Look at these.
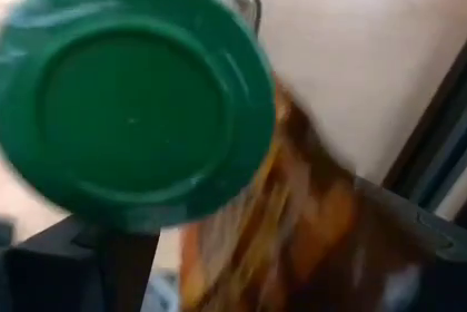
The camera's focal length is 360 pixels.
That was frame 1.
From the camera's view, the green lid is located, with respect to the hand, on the left.
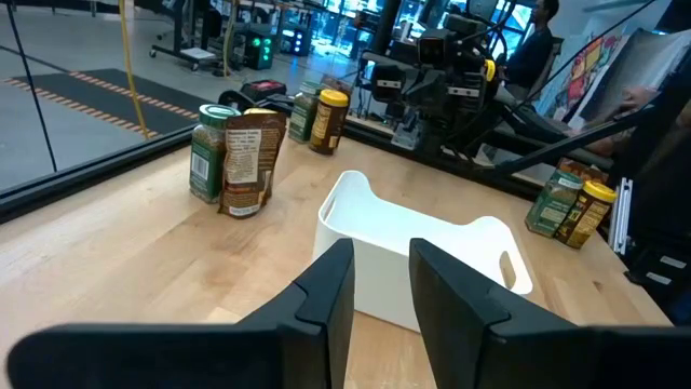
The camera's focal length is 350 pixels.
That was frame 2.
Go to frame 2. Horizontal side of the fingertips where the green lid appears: left
